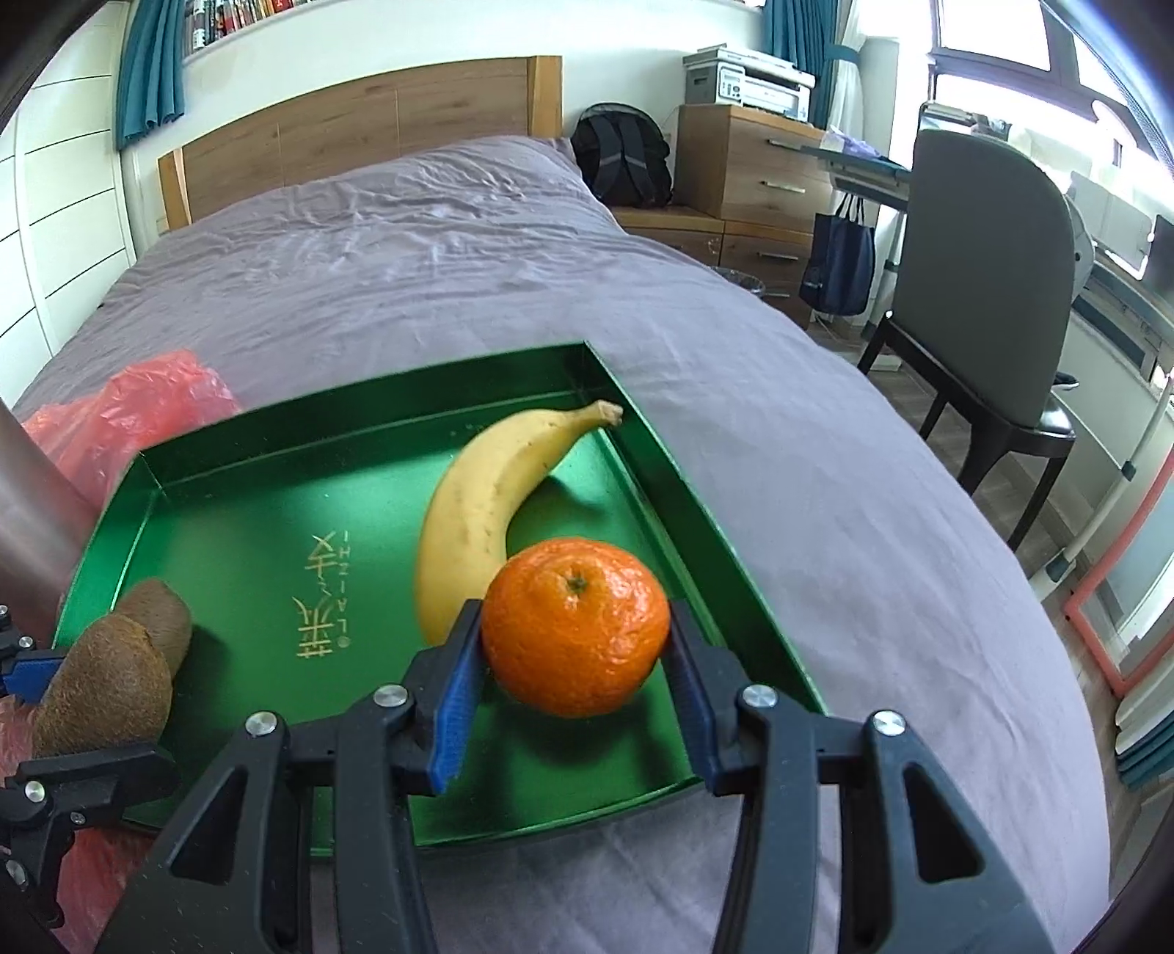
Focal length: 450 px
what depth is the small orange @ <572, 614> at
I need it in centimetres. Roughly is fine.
9
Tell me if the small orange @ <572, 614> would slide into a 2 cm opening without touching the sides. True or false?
false
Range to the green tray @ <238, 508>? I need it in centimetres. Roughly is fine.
19
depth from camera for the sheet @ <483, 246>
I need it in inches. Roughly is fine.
20
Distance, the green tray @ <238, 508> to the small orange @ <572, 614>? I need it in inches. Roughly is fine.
8
